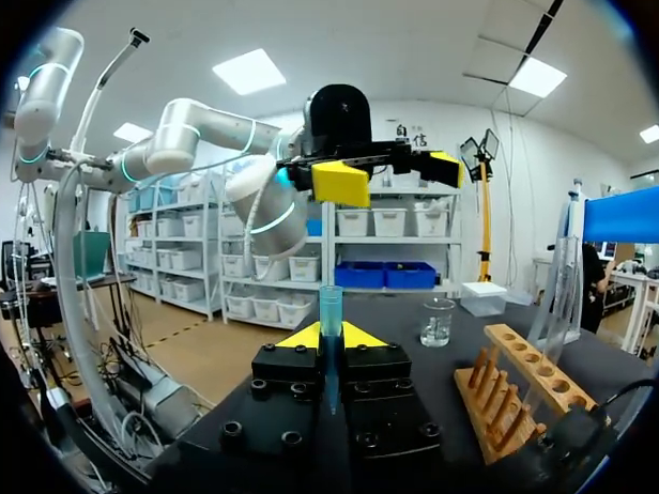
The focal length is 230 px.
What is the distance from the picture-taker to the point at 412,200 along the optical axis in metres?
2.124

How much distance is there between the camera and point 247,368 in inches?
56.12

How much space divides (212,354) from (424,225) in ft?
6.763

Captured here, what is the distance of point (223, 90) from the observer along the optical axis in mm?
1974

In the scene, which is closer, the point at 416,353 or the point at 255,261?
the point at 416,353

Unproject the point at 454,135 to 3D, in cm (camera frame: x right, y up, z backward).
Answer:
(143.9, 128.8, -209.0)

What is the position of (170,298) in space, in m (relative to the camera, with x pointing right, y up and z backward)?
(-2.156, -0.714, -2.456)

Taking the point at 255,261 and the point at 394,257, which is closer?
the point at 255,261

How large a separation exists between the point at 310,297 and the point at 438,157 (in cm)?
211.1

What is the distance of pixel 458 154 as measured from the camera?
1.647m

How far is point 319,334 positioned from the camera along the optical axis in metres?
0.109

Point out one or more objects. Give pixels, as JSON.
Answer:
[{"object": "thin clear blue-topped tube", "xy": [331, 304]}]

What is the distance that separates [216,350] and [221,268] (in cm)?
88.2

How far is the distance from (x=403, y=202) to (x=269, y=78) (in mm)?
1924

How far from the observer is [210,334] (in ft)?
6.237

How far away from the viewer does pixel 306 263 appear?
2.030m

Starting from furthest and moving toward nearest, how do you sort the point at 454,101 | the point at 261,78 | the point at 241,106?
1. the point at 241,106
2. the point at 454,101
3. the point at 261,78

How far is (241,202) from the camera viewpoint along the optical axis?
32.7 cm
